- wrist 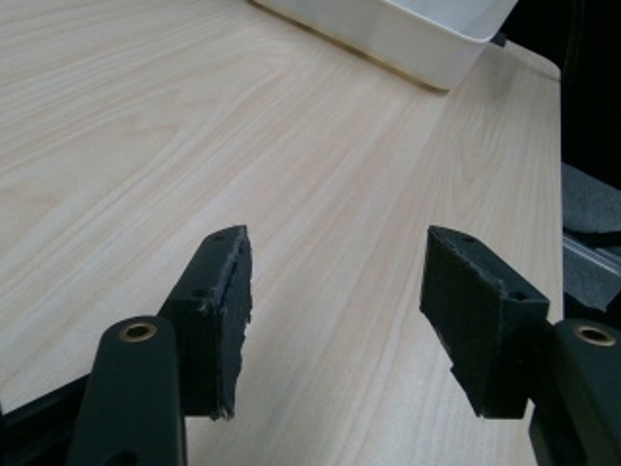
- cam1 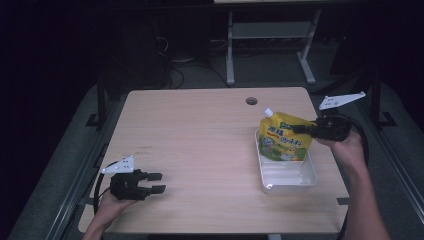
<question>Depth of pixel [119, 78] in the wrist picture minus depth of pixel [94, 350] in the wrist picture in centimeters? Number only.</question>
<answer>10.6</answer>
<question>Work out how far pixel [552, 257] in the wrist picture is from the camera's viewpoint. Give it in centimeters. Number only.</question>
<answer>25.8</answer>
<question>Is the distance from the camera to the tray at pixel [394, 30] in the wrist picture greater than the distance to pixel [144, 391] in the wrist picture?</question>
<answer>yes</answer>
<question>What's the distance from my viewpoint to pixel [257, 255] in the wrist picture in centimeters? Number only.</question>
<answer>19.6</answer>
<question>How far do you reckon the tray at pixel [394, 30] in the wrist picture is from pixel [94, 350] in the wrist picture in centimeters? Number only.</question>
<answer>31.9</answer>
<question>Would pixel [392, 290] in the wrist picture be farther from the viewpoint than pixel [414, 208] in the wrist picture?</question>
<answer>no</answer>
